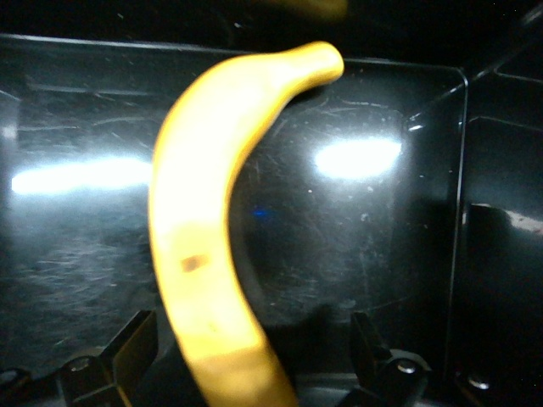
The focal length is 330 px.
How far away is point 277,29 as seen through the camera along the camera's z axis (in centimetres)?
14.9

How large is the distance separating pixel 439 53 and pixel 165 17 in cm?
13.1

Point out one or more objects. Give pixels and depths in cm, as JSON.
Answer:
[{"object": "banana", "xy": [213, 238], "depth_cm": 13.1}]

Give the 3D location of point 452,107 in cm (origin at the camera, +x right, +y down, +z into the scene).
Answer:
(9.3, -5.2, 16.9)

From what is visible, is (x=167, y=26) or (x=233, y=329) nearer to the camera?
(x=233, y=329)

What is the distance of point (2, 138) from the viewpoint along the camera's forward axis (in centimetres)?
16.7

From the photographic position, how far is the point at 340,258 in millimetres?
170

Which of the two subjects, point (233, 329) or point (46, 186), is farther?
point (46, 186)

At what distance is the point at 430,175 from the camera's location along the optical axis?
17.0 cm

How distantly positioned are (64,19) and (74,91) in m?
0.03

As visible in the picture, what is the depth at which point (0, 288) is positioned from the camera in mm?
168

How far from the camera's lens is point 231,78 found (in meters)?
0.14

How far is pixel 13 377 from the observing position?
3.86 inches

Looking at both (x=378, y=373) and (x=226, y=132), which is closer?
(x=378, y=373)

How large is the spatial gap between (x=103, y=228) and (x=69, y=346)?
0.209 feet

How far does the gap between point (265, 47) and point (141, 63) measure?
6.4 centimetres

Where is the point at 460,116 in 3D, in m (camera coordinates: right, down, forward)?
(0.097, -0.047, 0.169)

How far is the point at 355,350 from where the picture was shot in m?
0.14
